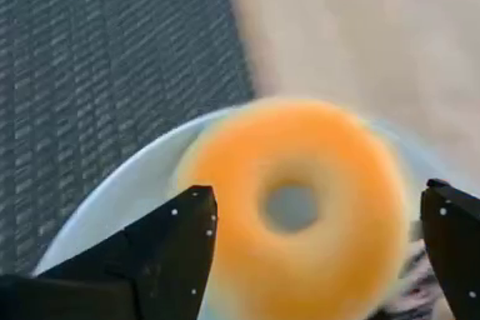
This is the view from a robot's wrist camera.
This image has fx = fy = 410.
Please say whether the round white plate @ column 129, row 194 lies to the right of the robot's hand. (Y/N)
N
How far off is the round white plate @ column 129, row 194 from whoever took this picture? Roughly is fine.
147 mm
